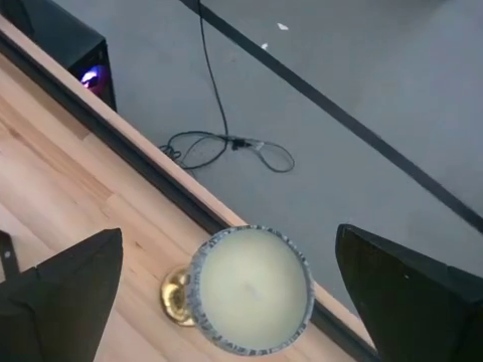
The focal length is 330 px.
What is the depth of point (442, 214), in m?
1.391
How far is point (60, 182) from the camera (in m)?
0.387
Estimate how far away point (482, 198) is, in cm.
144.2
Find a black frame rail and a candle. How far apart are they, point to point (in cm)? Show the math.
Black frame rail: at (330, 325), depth ≈ 36.1 cm
Candle: at (250, 295), depth ≈ 15.4 cm
Gap across the image ≈ 16.1 cm
Depth gap = 36.1 - 15.4 = 20.7 cm
Total distance = √(gap across the image² + depth gap²) = √(16.1² + 20.7²) = 26.2 cm
